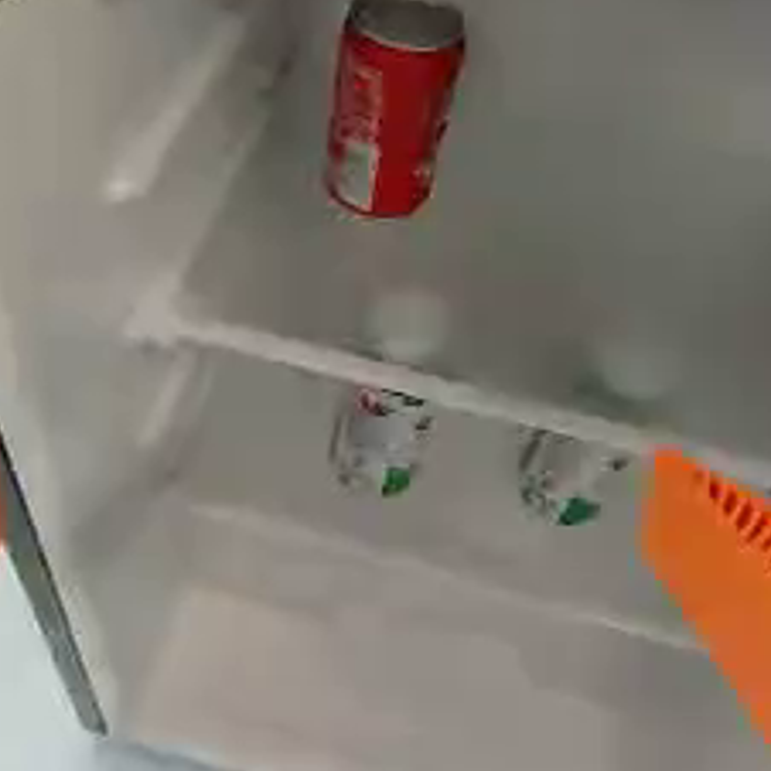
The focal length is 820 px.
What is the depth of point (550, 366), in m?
0.422
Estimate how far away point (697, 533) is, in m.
0.160
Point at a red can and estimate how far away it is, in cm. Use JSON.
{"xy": [404, 49], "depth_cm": 36.0}
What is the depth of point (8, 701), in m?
0.602
